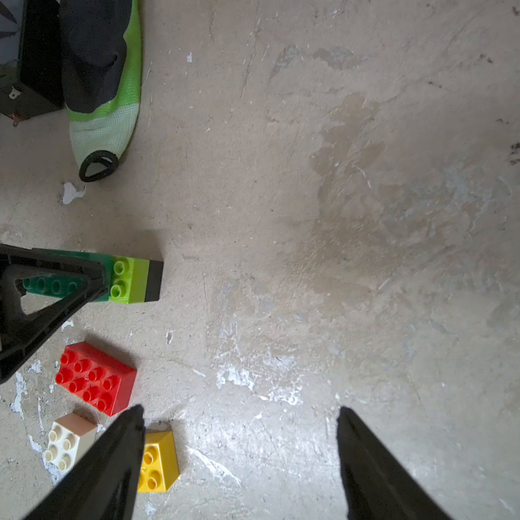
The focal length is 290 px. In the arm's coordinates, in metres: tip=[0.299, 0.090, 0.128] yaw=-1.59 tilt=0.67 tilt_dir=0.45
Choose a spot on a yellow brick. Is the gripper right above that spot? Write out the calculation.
Yellow brick: at (160, 468)
Going straight down, the gripper lands at: (293, 356)
Offset right in the image ≈ -0.096 m
Offset up in the image ≈ -0.078 m
Image right, in the arm's axes = (cos(yaw), sin(yaw)) = (cos(-1.59), sin(-1.59)) = (-0.019, -1.000)
Image up, in the arm's axes = (-sin(yaw), cos(yaw)) = (1.000, -0.019)
Move = offset right × image right + offset up × image up = -0.096 × (-0.019, -1.000) + (-0.078) × (1.000, -0.019) = (-0.076, 0.097) m
Goal = tip + move = (0.299, 0.090) + (-0.076, 0.097) = (0.223, 0.187) m
Length of the move = √((-0.076)² + 0.097²) = 0.123 m
Lined up (within 0.02 m)? 0.123 ≥ 0.02, so no
